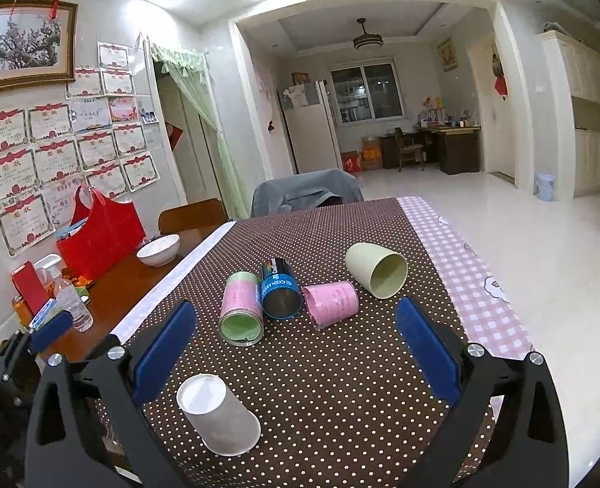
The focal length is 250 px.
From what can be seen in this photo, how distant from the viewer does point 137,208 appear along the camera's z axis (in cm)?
124.4

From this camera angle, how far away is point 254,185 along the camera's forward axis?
2555mm

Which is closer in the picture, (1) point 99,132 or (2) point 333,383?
(2) point 333,383

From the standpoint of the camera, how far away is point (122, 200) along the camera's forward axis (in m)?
1.122

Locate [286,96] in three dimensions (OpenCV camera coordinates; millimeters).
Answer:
(-208, -2302, 3479)

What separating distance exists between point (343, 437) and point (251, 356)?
0.184 m

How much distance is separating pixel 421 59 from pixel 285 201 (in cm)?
495.7

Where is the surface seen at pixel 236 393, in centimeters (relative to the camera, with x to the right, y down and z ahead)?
(-8.1, 19.8, 28.2)

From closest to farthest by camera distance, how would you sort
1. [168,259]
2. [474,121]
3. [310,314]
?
[310,314], [168,259], [474,121]

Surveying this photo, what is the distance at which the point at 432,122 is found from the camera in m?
3.977

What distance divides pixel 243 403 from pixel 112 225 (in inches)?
38.08

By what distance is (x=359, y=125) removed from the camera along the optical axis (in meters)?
4.566

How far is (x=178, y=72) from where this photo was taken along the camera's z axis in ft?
5.108

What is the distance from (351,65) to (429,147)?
2.230 metres

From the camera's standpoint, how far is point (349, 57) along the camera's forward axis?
393.3cm

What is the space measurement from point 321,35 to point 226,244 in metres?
4.281

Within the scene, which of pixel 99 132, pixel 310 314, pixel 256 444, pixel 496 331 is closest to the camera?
pixel 256 444

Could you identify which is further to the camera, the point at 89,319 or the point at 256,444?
the point at 89,319

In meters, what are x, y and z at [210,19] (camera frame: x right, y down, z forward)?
(-0.963, -2.411, 1.780)

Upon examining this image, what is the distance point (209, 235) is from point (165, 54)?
1692 mm

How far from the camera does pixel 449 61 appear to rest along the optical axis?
9.804ft

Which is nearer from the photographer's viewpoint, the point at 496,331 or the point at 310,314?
the point at 496,331

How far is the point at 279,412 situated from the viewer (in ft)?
0.821
